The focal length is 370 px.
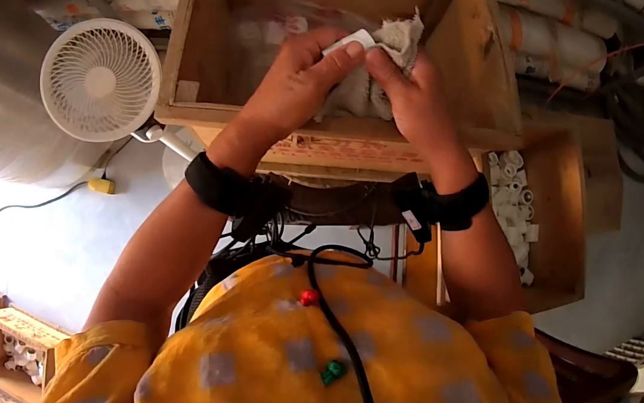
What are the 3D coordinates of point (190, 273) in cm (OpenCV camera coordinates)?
(-11.6, 6.8, 31.6)

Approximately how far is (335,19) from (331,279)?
0.420m

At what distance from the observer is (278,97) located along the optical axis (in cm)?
28.9

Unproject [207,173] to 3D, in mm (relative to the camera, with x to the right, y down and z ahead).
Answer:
(-95, -23, 295)

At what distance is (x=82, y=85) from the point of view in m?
0.515

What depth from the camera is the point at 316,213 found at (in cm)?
86.5

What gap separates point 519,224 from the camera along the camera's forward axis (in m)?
0.869

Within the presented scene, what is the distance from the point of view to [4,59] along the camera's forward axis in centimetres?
59.4

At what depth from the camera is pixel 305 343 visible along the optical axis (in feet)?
0.815

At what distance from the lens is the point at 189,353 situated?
0.746 feet

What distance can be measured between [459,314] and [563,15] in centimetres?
135.4

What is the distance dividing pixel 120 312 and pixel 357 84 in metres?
0.287

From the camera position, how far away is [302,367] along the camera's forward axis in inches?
9.08

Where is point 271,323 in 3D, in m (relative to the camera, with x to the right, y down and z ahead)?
(-0.035, 0.092, 0.266)

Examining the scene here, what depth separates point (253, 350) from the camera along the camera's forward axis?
0.775ft

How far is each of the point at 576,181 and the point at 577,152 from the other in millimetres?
67
